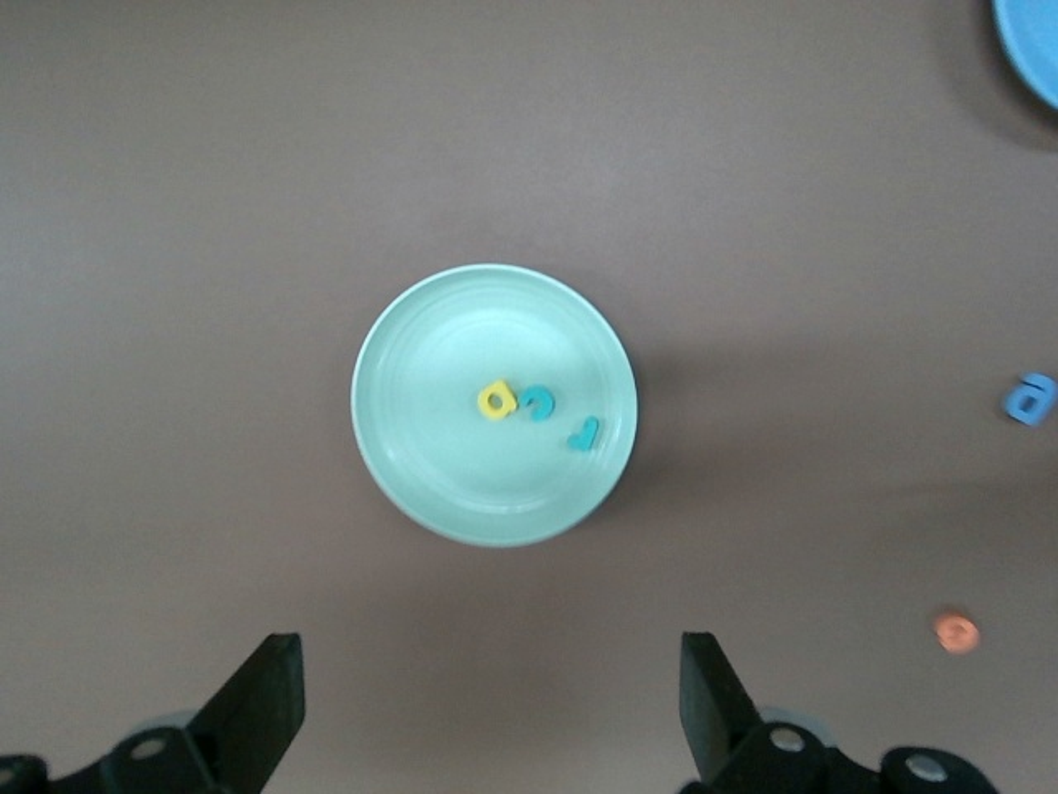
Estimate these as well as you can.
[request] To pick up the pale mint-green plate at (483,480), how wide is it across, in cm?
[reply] 19.7cm
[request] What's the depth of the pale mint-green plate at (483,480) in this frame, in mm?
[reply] 472mm
